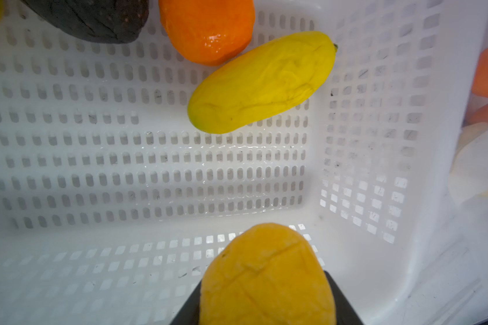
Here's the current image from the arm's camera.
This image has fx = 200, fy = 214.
Suppose you tipped the photo onto its side so its top edge faced right. Which of the bright yellow elongated fruit at [271, 78] or the round yellow-orange fruit at [267, 301] would sit nearer the left edge?
the round yellow-orange fruit
Does `assert z(the bright yellow elongated fruit at [271, 78]) >= z(the round yellow-orange fruit at [267, 301])` pass, with z the distance along the camera's optical axis?
yes
If the picture were flipped upside down, would the bright yellow elongated fruit at [271, 78] be above the round yellow-orange fruit at [267, 301]?
no
Suppose the round yellow-orange fruit at [267, 301] were placed in the bright yellow elongated fruit at [271, 78]'s spot. Would it appear larger in the camera image than it does now?
no
